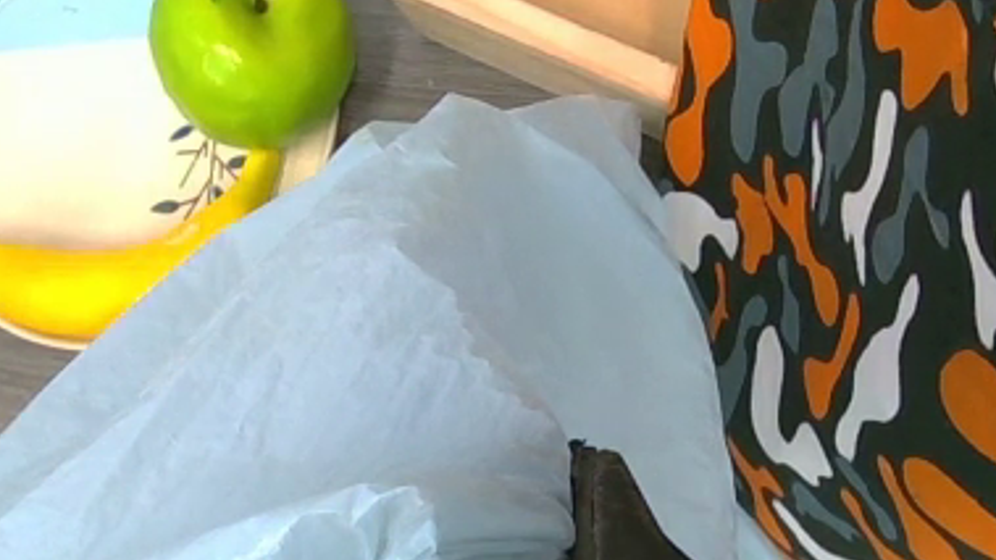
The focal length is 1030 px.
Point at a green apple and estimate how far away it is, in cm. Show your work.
Pixel: (250, 38)
Endpoints: (151, 23), (352, 63)
Size in pixels = sqrt((352 - 151)**2 + (63 - 23)**2) = 205 px
True size ~ 7.6 cm
Depth = focal length * true size / size in pixels = 1030 * 7.6 / 205 = 38.2 cm
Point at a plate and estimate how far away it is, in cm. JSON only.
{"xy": [35, 114], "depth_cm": 47.4}
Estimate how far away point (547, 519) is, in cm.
11.1
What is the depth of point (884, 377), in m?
0.214
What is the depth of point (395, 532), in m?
0.101
